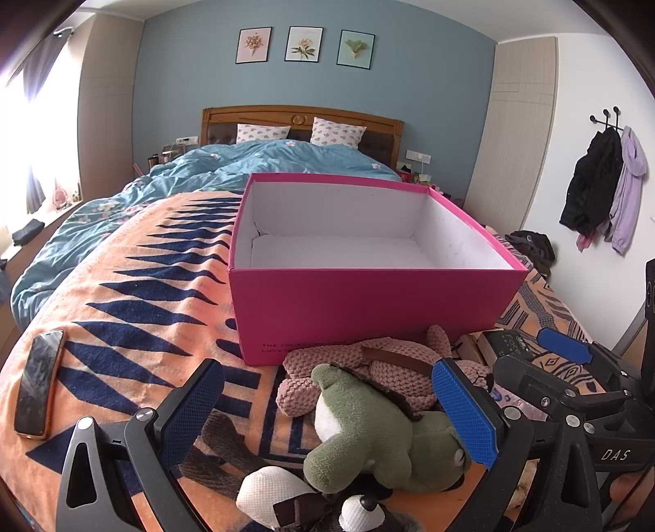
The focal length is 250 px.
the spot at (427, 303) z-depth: 0.189 metres
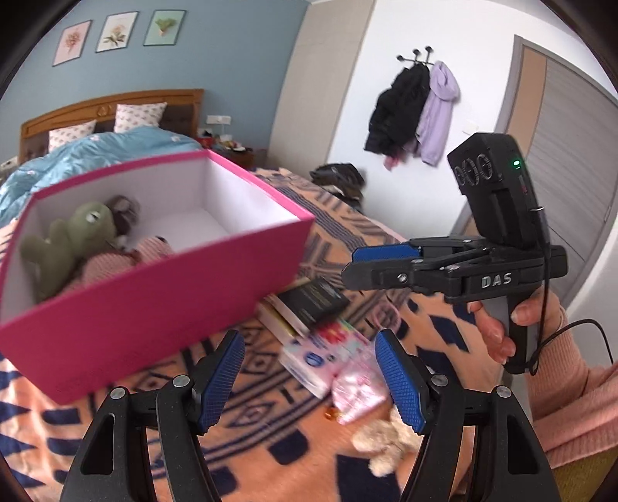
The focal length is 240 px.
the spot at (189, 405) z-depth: 0.065 metres
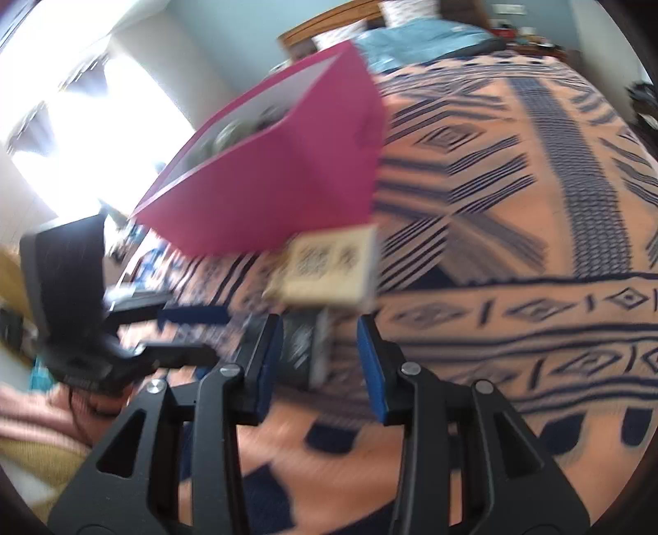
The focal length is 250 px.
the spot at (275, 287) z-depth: 0.174 metres
